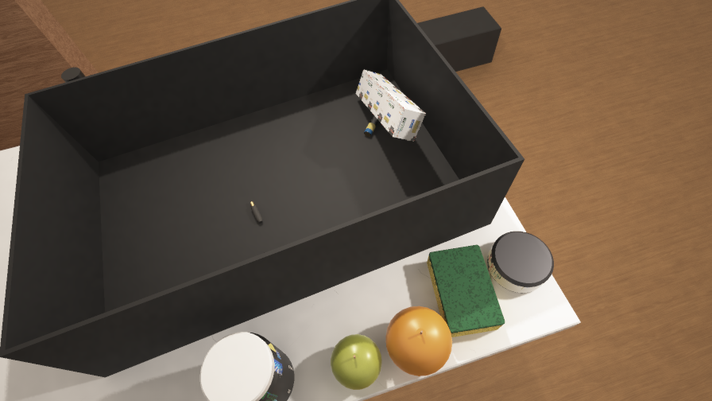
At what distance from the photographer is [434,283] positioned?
1.799 feet

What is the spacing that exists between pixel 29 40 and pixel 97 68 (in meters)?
0.937

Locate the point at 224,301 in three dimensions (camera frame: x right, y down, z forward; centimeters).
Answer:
(-16.1, 12.3, 47.1)

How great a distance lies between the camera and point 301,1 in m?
2.563

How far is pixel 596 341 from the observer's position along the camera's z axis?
1.383 m

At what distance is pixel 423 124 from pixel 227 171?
1.213ft

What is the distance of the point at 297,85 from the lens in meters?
0.750

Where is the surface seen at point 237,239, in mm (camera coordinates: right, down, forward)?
(-192, 62, 620)

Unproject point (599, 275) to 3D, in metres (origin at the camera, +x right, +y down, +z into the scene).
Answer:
(0.953, 0.294, 1.505)

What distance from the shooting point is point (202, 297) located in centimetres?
44.2

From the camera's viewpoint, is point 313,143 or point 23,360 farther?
point 313,143

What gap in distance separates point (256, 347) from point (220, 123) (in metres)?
0.478

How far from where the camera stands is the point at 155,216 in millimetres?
651

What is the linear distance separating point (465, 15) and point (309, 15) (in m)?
1.680

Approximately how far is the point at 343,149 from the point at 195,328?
1.239ft

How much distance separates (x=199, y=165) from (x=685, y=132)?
2.187m

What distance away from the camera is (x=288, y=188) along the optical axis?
0.664 metres

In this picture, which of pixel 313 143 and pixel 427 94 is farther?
pixel 313 143

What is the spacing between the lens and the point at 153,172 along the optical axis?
0.700 m

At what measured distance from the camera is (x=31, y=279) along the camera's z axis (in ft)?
1.482

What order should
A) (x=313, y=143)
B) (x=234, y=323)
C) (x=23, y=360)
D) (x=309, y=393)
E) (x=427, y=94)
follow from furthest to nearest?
(x=313, y=143)
(x=427, y=94)
(x=234, y=323)
(x=309, y=393)
(x=23, y=360)

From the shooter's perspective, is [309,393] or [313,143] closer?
[309,393]

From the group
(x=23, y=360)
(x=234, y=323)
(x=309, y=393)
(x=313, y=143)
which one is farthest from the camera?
(x=313, y=143)
